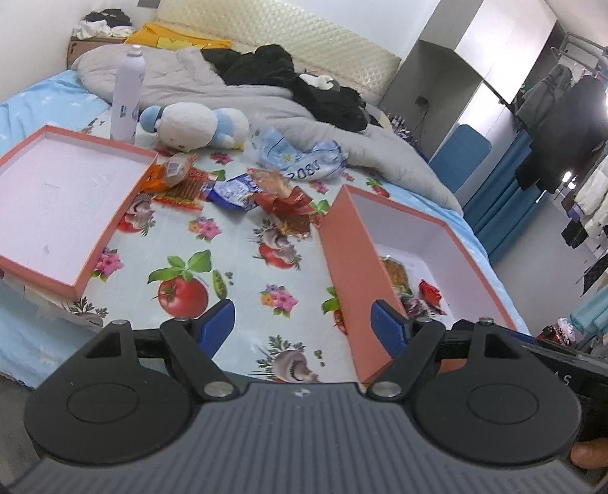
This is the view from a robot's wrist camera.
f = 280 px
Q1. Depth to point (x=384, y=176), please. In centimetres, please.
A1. Somewhere near 94.2 cm.

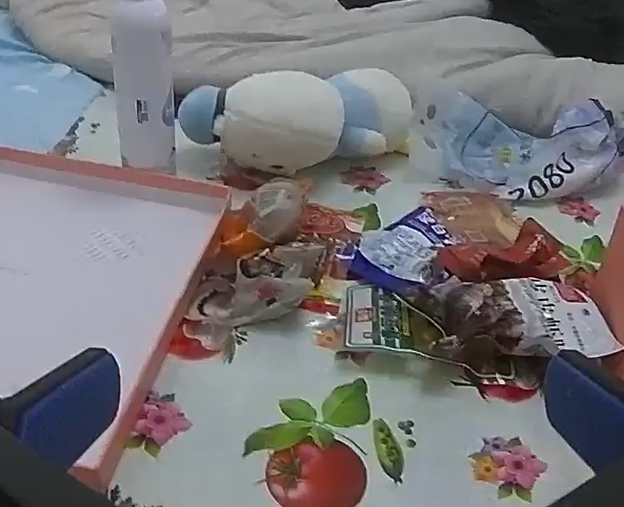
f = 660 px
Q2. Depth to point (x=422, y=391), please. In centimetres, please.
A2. Somewhere near 49.3 cm.

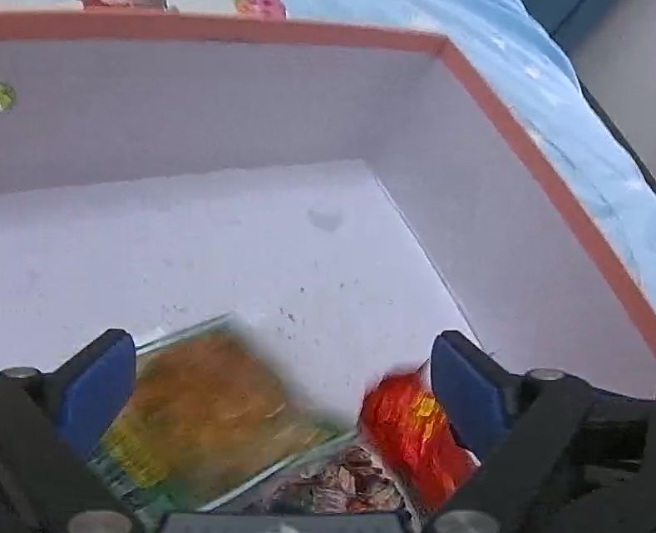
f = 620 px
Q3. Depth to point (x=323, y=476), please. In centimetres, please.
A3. Somewhere near 24.1 cm.

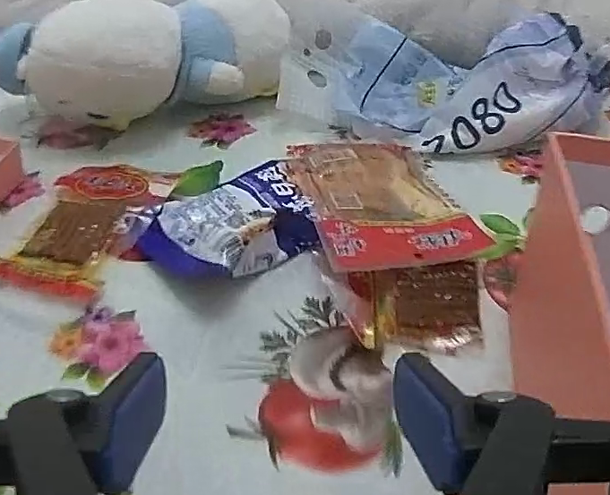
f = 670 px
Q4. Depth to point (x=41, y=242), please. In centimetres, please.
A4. Somewhere near 40.6 cm.

